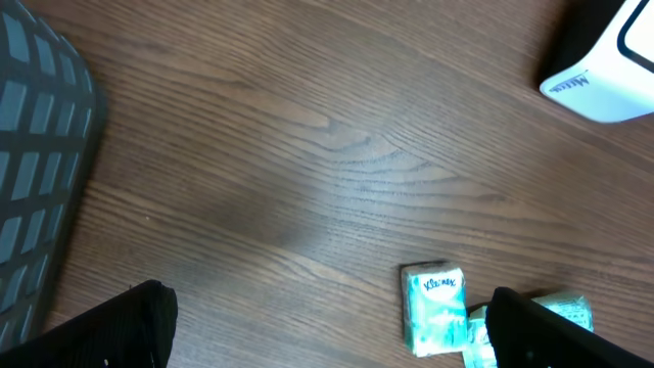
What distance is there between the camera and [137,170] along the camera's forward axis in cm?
27.3

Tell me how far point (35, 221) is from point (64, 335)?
0.613ft

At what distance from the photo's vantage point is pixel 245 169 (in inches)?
11.23

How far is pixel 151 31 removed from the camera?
0.882 ft

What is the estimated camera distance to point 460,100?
309 millimetres

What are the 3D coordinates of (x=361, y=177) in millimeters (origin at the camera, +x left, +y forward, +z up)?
(-29, 300, 7)

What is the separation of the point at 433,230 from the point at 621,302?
22.8 cm

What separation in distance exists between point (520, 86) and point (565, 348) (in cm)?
31.2

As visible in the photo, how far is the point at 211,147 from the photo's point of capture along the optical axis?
0.920 feet

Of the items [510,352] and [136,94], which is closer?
[510,352]

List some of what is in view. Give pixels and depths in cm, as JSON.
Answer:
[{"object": "table", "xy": [255, 153], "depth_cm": 28.6}]

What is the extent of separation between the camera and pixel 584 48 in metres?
0.271

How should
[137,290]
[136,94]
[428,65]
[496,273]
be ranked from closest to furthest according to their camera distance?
[137,290] < [136,94] < [428,65] < [496,273]

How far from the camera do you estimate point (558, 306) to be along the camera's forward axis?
31.0cm

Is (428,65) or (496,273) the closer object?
(428,65)

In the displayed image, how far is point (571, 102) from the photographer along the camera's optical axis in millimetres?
310

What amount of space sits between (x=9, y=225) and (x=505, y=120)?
376 mm

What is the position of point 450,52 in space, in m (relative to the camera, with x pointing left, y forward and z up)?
(-0.112, 0.305, 0.123)
